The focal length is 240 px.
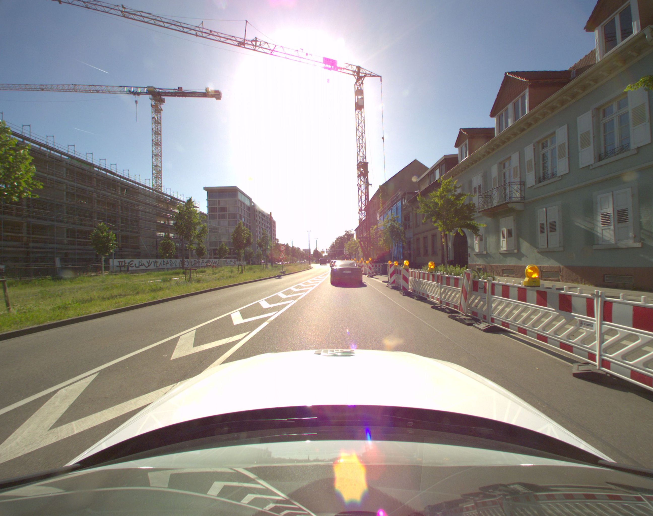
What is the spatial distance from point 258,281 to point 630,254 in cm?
1812

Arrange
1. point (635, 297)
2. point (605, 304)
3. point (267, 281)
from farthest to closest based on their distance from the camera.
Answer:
point (267, 281) > point (635, 297) > point (605, 304)

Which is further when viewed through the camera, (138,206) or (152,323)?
(138,206)

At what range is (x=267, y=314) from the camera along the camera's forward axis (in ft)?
22.3

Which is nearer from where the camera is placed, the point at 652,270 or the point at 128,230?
the point at 652,270

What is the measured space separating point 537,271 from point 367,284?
893 cm

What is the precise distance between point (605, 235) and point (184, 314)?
15474 millimetres

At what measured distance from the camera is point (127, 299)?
29.3 ft

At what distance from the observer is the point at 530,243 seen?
43.3ft

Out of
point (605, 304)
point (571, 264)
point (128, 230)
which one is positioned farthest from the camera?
point (128, 230)

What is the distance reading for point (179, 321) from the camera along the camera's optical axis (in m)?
6.12

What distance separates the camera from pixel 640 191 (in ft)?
28.1

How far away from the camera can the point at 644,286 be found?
8.52 m

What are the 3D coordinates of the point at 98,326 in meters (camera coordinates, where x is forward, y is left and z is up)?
(5.78, 5.51, -1.63)

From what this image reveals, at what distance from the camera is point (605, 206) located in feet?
31.6

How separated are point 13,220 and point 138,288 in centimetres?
3865

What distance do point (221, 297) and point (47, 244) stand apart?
1929 inches

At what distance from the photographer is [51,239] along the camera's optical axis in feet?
127

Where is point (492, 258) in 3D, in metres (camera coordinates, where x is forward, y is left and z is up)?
(16.36, -10.79, -0.13)

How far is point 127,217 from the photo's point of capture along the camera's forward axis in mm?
52699

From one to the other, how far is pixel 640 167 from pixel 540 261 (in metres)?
5.35

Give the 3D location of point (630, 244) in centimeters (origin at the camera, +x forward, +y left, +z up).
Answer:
(888, -1087, 45)
